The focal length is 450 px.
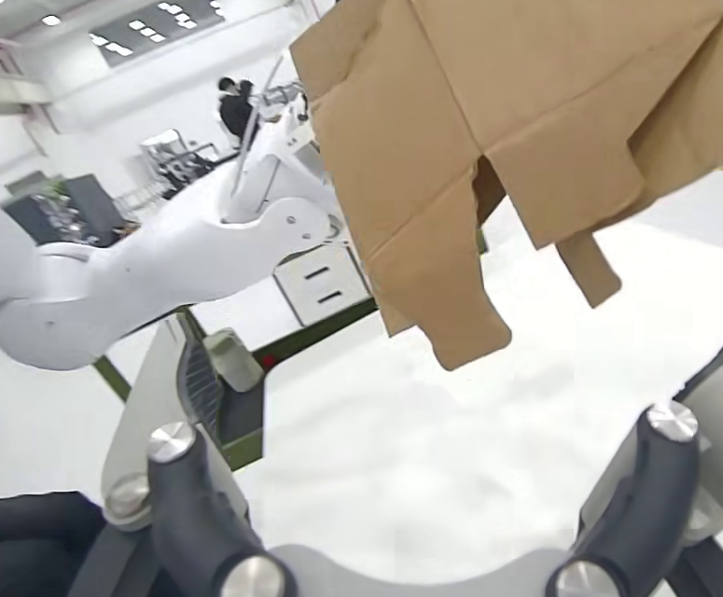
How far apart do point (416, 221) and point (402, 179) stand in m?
0.017

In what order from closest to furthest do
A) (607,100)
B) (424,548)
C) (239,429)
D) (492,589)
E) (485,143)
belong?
(492,589)
(607,100)
(485,143)
(424,548)
(239,429)

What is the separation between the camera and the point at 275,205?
14.25 inches

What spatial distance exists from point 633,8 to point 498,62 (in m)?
0.043

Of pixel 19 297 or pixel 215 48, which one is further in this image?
pixel 215 48

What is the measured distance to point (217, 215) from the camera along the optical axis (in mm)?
385

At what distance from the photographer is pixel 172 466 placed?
8.2 centimetres

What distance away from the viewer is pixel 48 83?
6.021m

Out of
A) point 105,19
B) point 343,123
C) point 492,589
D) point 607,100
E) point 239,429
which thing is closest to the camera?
point 492,589

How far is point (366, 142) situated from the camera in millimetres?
184

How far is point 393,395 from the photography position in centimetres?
54.3

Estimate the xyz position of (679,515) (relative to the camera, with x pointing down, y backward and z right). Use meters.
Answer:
(0.034, -0.062, 0.048)

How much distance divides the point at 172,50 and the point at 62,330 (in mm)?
6745

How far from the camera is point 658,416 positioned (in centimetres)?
7.3

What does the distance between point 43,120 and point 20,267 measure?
275.88 inches

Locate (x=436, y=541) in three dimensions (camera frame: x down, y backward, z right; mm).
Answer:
(198, -358, 56)

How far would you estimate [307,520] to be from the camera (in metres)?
0.445

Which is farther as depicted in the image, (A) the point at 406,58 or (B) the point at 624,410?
(B) the point at 624,410

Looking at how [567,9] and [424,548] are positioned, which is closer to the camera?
[567,9]

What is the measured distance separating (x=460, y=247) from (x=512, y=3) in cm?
8.2

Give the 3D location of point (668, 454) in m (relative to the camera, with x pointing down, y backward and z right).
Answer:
(0.027, -0.068, 0.051)

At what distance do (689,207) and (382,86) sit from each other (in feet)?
7.248

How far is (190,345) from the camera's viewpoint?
0.370 feet
